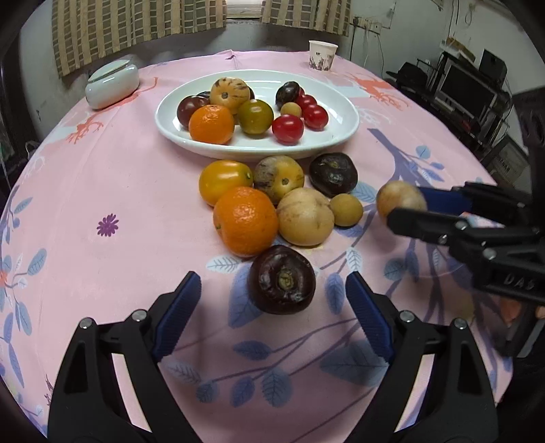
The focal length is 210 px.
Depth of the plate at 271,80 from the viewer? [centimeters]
Somewhere near 30.5 cm.

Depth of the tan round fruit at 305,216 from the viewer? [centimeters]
Somewhere near 13.2 cm.

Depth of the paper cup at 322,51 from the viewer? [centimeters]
Somewhere near 37.2 cm.

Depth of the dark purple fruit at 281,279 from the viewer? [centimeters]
Somewhere near 11.8 cm.

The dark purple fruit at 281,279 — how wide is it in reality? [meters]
0.040 m

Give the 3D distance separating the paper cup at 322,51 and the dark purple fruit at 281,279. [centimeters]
I'd say 50.9 cm.

